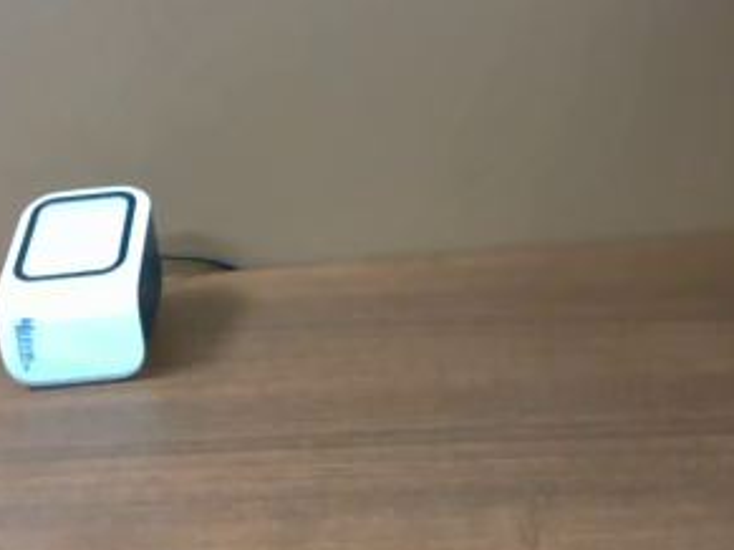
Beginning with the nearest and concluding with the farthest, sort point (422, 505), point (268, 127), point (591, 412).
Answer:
point (422, 505)
point (591, 412)
point (268, 127)

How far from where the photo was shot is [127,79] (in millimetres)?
577

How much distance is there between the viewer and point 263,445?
1.418 ft

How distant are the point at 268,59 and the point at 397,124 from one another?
0.103 m

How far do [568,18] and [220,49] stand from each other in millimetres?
241

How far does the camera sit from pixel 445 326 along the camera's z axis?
533mm

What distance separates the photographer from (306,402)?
46.5 cm

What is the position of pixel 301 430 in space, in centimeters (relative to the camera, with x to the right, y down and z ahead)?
(-3.6, 8.4, 44.2)

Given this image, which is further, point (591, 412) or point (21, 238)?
point (21, 238)

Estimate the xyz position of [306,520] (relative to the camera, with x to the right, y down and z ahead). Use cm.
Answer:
(-2.8, 11.4, 37.6)

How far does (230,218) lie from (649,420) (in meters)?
0.341

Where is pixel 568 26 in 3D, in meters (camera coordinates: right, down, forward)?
(0.139, -0.171, 0.568)

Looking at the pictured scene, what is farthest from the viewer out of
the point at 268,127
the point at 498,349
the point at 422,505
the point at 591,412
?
the point at 268,127

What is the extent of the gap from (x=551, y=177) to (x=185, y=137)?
0.892 feet

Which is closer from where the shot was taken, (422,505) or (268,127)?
(422,505)

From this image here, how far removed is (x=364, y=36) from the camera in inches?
22.36

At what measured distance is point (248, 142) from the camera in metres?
0.599

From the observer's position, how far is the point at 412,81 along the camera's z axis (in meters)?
0.582

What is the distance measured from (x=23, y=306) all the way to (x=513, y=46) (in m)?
0.365

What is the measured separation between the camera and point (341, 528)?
1.212ft

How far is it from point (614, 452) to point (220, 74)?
1.197 ft

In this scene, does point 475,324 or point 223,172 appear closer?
point 475,324

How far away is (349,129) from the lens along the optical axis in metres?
0.597
